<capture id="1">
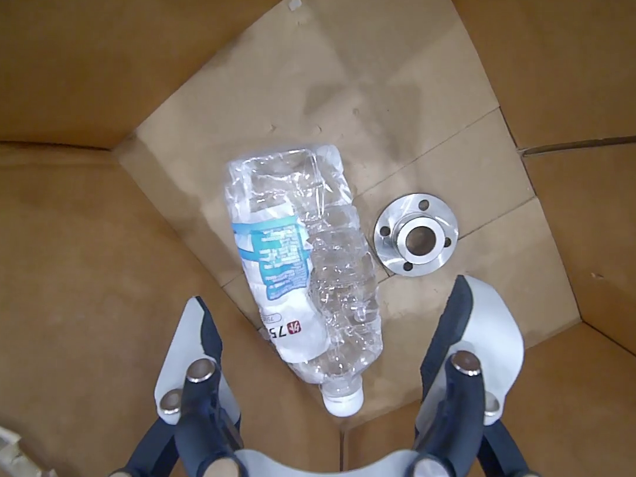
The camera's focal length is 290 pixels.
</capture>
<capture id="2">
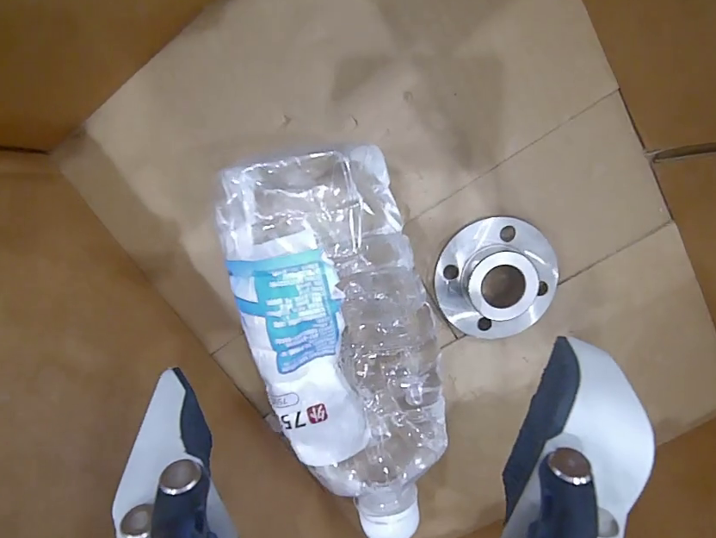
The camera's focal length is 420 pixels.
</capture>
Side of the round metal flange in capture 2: right.
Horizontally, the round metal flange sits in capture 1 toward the right.
